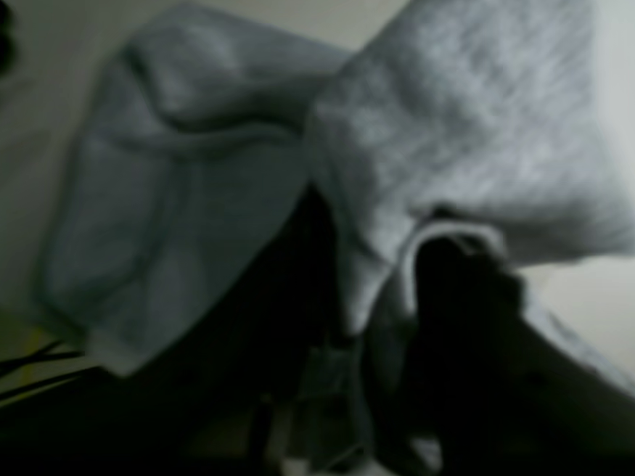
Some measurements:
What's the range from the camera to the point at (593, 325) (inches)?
About 7.9 in.
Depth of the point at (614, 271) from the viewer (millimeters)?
It's roughly 201 mm from the lens.
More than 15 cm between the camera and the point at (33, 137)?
yes
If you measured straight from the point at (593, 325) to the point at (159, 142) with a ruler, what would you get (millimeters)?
Roughly 261 mm.
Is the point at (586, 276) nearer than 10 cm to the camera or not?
no
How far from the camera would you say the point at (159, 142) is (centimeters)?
23.3 cm, roughly.
